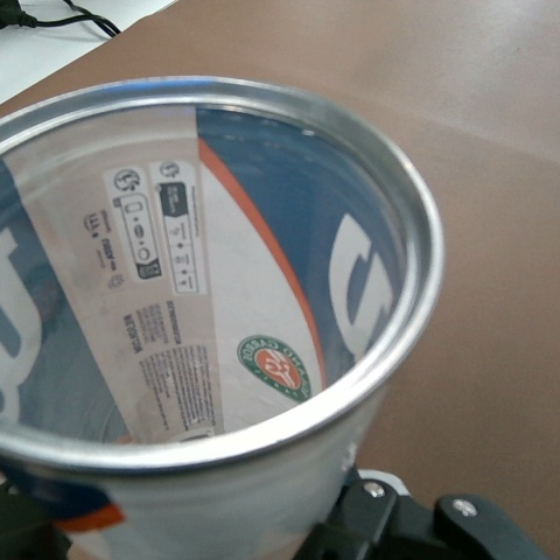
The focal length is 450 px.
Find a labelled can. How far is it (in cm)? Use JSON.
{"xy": [156, 291], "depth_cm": 16.2}
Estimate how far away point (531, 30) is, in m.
0.520
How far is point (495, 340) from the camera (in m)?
0.278
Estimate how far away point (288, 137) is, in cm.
12.7
